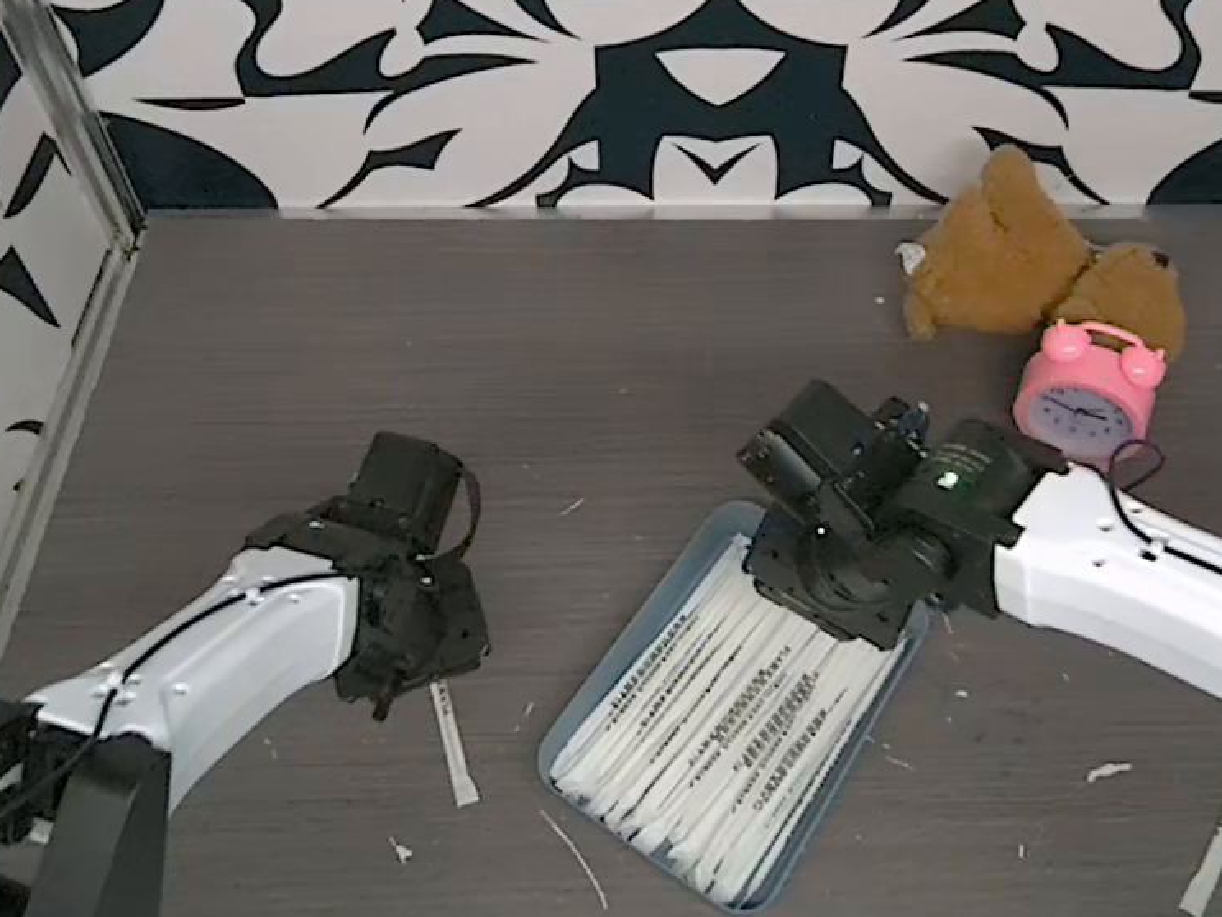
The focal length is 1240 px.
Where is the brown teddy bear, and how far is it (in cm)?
(1009, 255), 107.9 cm
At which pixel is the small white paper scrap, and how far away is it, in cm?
(582, 858), 85.0 cm
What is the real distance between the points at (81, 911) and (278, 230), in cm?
91.1
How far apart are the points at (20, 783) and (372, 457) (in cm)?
29.3
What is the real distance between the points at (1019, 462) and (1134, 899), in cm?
43.8
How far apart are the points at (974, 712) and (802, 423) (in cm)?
40.2
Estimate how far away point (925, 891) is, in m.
0.84
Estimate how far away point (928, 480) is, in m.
0.59
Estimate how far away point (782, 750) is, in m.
0.88
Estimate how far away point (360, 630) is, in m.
0.64
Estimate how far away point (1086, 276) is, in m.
1.07
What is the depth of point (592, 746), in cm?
88.9
